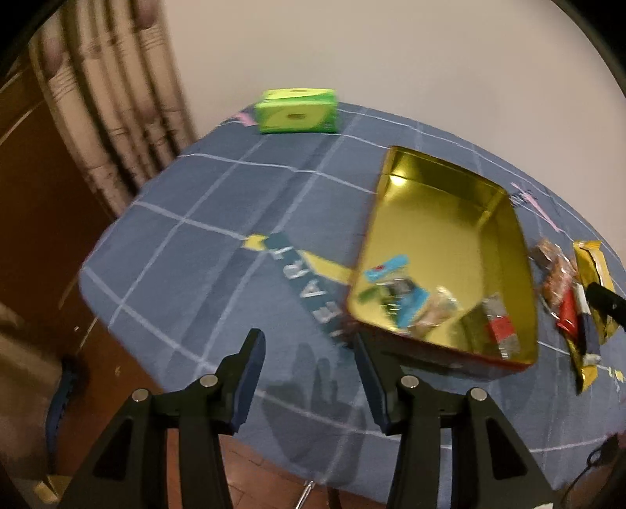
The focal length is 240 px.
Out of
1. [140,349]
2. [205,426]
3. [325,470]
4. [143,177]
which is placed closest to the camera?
[205,426]

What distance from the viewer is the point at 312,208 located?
0.260 meters

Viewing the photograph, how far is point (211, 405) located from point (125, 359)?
2.872ft

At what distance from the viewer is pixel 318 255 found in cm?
22.8

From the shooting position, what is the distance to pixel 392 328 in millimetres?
187

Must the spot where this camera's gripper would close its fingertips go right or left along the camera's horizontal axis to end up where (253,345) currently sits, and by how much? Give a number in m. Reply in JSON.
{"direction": "left", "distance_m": 0.024}

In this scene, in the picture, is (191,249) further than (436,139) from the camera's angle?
No

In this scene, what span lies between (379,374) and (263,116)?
1.314 ft

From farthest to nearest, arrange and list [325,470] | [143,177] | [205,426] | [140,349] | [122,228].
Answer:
[143,177] → [122,228] → [140,349] → [325,470] → [205,426]

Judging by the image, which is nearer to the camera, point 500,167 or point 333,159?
point 333,159

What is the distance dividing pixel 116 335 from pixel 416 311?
0.969 ft

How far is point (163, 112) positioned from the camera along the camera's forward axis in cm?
55.3

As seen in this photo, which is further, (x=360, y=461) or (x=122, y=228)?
(x=122, y=228)

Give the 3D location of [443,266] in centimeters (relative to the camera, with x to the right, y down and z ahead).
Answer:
(13.8, -0.4, 22.0)

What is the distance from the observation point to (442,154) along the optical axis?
0.341 meters

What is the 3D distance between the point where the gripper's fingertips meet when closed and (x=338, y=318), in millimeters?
71

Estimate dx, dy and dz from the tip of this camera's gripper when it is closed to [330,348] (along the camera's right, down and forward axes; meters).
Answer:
(0.017, 0.027, 0.052)

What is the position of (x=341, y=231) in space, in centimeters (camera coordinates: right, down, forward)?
(3.3, -4.0, 24.4)

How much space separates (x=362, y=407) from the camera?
15.8 cm

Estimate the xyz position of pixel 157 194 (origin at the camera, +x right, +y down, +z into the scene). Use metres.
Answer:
(-0.223, -0.112, 0.292)

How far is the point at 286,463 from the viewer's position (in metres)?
0.137

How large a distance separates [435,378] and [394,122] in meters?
0.456

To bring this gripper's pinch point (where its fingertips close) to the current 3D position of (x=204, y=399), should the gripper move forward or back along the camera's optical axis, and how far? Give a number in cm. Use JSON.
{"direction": "back", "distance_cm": 6.6}

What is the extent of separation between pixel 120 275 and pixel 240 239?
158 millimetres

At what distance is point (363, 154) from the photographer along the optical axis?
1.056 feet

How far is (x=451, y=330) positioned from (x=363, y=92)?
0.501m

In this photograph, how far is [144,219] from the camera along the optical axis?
0.266 meters
